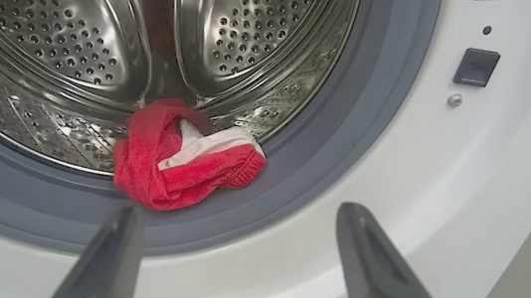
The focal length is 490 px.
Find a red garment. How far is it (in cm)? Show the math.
Pixel: (170, 174)
Edge pixels: (128, 137), (237, 187)
Apparent span = √((237 − 128)² + (187 − 137)²) = 120 px
Real span ≈ 8.3 cm
Depth = focal length × real span / apparent span = 490 × 8.3 / 120 = 33.9 cm
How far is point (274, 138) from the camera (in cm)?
34.4
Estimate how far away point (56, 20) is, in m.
0.582
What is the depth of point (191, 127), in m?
0.367
